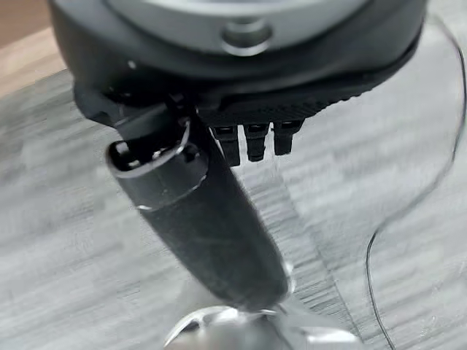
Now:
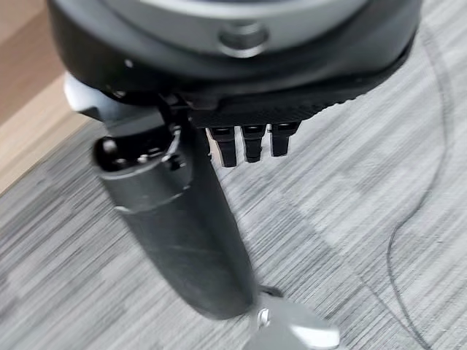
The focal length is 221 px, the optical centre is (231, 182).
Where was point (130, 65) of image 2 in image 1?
on the gripper
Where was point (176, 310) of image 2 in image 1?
hidden
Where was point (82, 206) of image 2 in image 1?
hidden
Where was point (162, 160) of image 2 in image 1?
moved
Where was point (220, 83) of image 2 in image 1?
on the gripper
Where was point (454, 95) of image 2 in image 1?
out of view
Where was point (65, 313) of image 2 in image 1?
[68, 195]
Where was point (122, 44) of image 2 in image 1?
on the gripper
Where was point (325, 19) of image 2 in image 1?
on the gripper
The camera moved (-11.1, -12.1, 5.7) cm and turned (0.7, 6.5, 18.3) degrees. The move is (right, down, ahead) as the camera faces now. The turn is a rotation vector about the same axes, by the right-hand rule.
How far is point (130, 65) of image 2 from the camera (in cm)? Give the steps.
Match in image 1: it moves with the camera, so can't triangulate
Estimated depth ~ 4.7 cm
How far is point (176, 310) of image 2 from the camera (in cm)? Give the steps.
Match in image 1: hidden, so can't triangulate
Estimated depth ~ 55.5 cm
